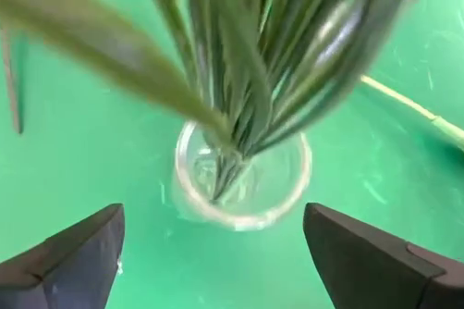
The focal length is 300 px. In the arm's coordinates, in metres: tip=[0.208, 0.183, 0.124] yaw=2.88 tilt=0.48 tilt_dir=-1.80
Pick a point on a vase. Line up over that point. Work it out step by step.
Vase: pixel (263, 193)
Going straight down, the gripper lands at: (205, 206)
Offset right in the picture ≈ 0.049 m
Offset up in the picture ≈ 0.010 m
Picture right, in the arm's axes = (cos(yaw), sin(yaw)) = (cos(2.88), sin(2.88)) = (-0.966, 0.259)
Picture up, in the arm's axes = (-sin(yaw), cos(yaw)) = (-0.259, -0.966)
Move = offset right · picture right + offset up · picture up = 0.049 · (-0.966, 0.259) + 0.010 · (-0.259, -0.966) = (-0.050, 0.003) m
Target = tip + move = (0.208, 0.183) + (-0.050, 0.003) = (0.158, 0.186) m
Length of the move = √((-0.050)² + 0.003²) = 0.050 m
Lined up before the move (within 0.02 m)? 0.050 ≥ 0.02, so no
